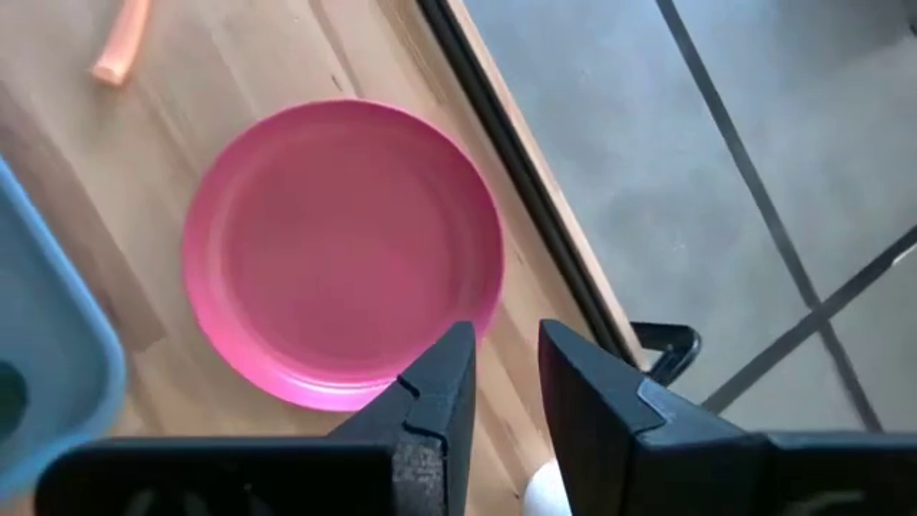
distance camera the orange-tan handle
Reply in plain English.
That's 0.354 m.
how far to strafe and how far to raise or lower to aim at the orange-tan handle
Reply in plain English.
That's 0.285 m to the left and 0.071 m up.
